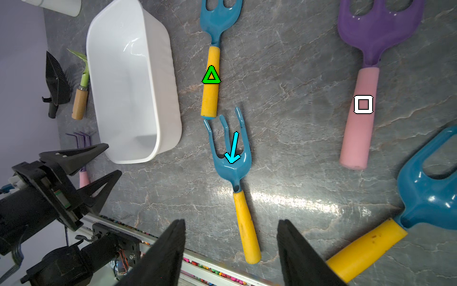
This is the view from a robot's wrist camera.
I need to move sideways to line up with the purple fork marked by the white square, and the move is 0.141m to the right.
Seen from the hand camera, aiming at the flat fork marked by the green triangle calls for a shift up.
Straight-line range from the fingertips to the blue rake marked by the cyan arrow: 0.157m.
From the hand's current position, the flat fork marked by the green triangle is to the left.
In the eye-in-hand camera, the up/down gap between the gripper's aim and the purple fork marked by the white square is 0.043m up.
